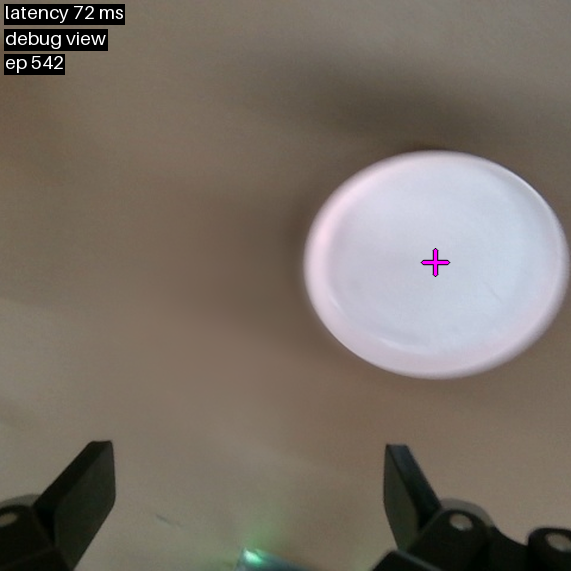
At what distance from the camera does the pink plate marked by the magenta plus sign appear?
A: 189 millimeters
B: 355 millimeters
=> B
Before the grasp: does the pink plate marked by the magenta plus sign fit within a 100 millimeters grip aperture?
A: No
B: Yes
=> A
